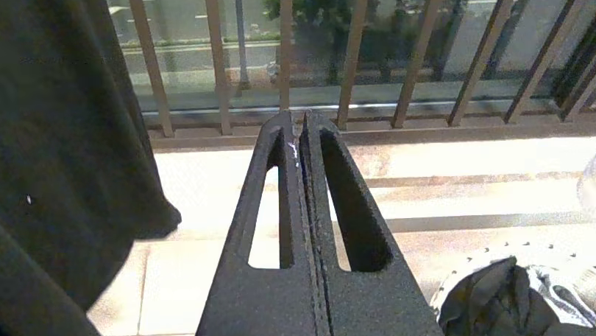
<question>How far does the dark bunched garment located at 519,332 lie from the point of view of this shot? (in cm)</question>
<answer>88.5 centimeters</answer>
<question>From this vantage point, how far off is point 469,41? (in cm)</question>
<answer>109.9 centimeters</answer>
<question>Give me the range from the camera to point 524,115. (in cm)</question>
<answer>123.4 centimeters</answer>
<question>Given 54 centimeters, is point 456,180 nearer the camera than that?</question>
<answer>Nope</answer>
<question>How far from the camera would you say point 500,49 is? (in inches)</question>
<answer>44.1 inches</answer>
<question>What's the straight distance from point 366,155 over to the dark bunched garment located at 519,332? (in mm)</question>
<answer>475 millimeters</answer>
